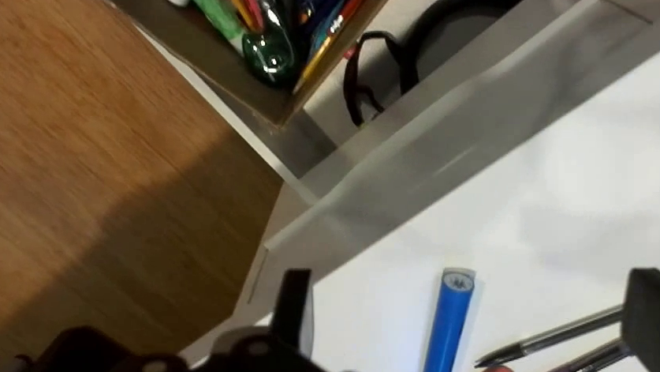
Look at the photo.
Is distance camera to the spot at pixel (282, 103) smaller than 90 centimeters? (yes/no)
yes
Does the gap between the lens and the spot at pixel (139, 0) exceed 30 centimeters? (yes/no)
yes
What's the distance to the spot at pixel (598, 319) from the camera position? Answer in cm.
about 32.0 centimeters
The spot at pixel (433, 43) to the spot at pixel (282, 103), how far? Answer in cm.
about 22.1 centimeters
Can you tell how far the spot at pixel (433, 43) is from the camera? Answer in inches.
about 25.6 inches
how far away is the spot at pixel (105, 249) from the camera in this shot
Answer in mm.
about 1263 millimeters
